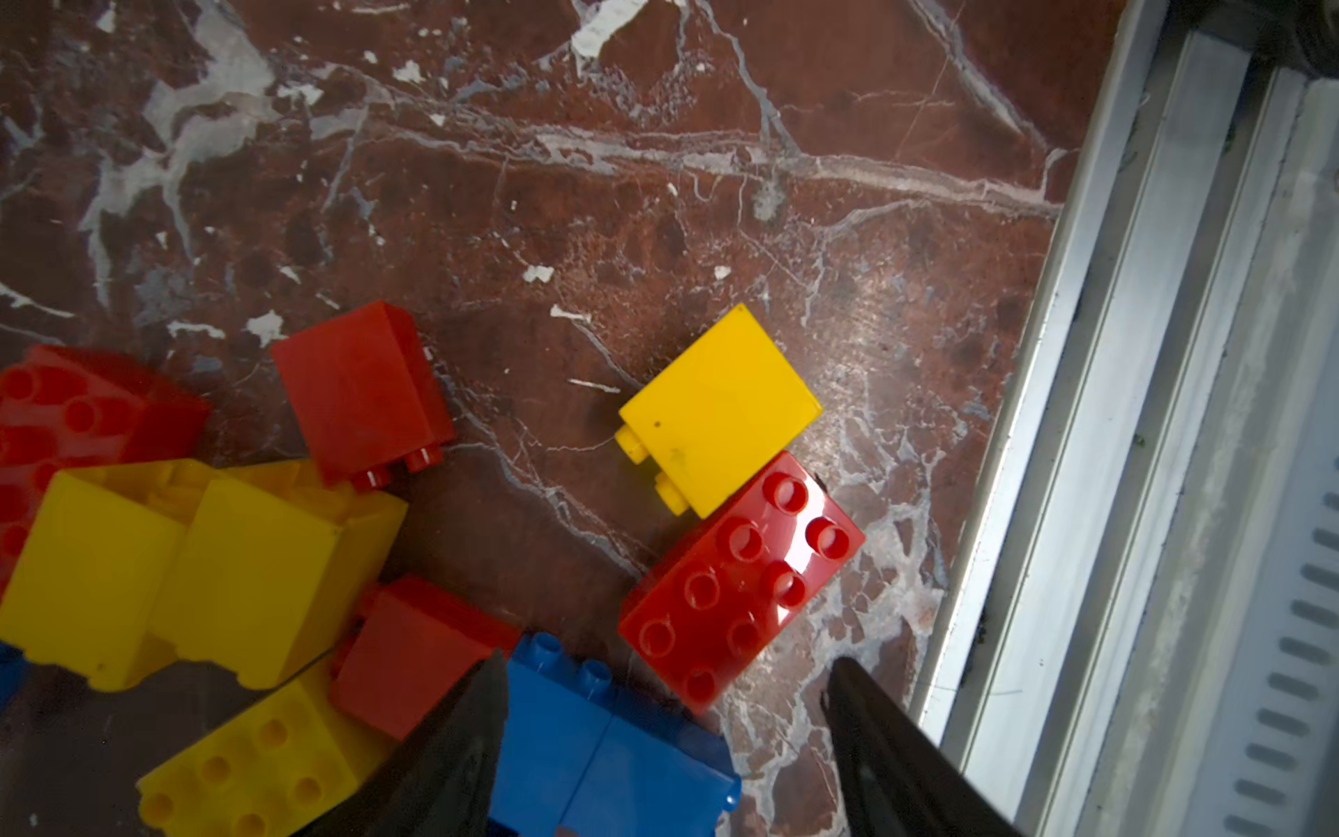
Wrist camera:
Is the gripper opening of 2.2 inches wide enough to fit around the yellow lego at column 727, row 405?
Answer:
Yes
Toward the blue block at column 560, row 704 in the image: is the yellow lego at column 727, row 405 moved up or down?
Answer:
Down
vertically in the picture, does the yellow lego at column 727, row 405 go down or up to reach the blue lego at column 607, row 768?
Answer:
Down
